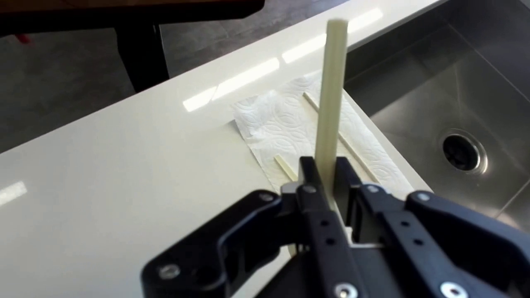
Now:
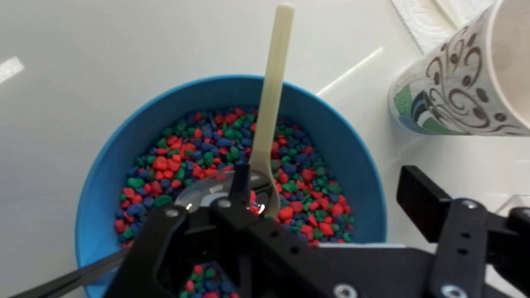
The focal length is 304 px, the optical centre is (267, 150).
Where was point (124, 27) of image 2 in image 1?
[105, 249]
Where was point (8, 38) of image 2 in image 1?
[23, 260]
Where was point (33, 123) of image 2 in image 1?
out of view
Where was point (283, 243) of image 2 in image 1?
on the gripper
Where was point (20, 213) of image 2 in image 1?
out of view
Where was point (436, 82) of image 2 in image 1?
out of view
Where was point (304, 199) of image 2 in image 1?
out of view
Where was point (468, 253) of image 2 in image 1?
on the gripper
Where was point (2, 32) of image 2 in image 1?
[20, 256]
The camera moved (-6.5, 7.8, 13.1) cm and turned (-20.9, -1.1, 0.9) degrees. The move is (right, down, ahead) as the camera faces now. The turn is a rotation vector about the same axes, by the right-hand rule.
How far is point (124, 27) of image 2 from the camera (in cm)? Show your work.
Match in image 1: (105, 249)
Lens distortion: small
Without the rotation = (105, 249) rotated by (20.9, 1.1, -0.9) degrees = (121, 137)
Disparity in y = 137 - 27 = 110 px
Pixels from centre = 137 - 150 = -13 px
Depth = (focal length · move down - pixels from centre · move ahead) / disparity = (304 · 7.8 - (-13) · 13.1) / 110 = (2371.2 - (-170.3)) / 110 = 2541.5 / 110 = 23.1 cm
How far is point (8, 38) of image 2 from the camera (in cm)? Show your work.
Match in image 1: (23, 260)
Lens distortion: small
Without the rotation = (23, 260) rotated by (20.9, 1.1, -0.9) degrees = (48, 147)
Disparity in y = 147 - 38 = 109 px
Pixels from centre = 147 - 150 = -3 px
Depth = (focal length · move down - pixels from centre · move ahead) / disparity = (304 · 7.8 - (-3) · 13.1) / 109 = (2371.2 - (-39.3)) / 109 = 2410.5 / 109 = 22.1 cm
